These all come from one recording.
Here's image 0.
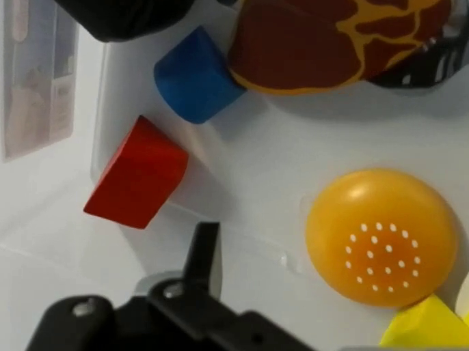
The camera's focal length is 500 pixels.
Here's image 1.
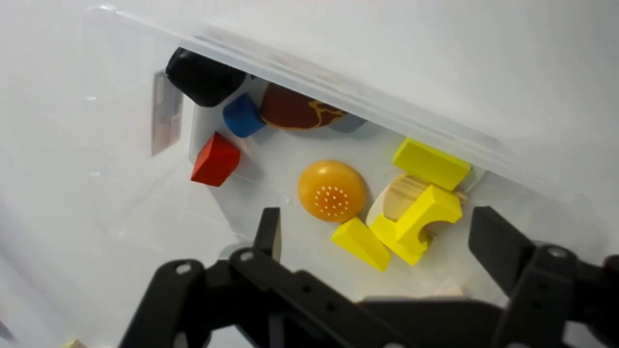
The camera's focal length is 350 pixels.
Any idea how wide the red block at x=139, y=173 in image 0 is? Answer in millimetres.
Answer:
34
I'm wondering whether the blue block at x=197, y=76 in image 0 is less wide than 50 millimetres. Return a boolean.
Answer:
True
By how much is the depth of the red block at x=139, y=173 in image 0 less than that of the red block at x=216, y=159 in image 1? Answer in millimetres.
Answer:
110
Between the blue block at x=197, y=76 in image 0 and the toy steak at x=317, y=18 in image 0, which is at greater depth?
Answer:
blue block
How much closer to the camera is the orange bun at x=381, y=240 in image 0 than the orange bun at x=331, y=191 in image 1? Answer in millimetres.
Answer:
125
